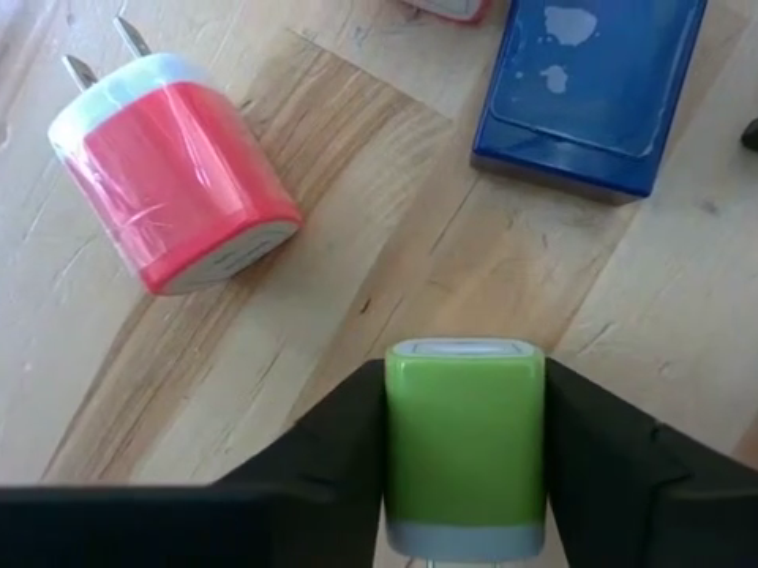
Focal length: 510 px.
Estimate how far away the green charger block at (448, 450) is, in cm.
8.1
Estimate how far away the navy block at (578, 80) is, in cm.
9.0
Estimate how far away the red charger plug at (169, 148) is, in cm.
8.7
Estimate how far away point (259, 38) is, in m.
0.108
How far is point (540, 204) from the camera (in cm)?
10.8
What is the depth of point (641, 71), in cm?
8.8
